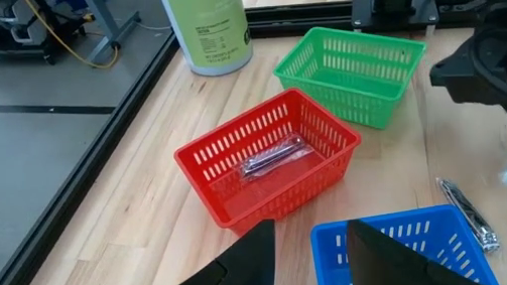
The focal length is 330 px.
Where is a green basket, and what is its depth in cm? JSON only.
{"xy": [348, 66], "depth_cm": 44.5}
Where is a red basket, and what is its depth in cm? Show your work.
Position in the image: (241, 201)
Endpoints: (246, 111), (301, 204)
Size in pixels = √((301 − 246)² + (204 − 111)²) = 108 px
Physical size ≈ 11.5 cm
Depth = focal length × physical size / size in pixels = 330 × 11.5 / 108 = 35.1 cm
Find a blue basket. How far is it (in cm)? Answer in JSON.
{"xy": [431, 229], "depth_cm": 25.6}
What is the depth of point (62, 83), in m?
2.266
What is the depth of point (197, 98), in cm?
47.3
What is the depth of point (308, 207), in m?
0.329
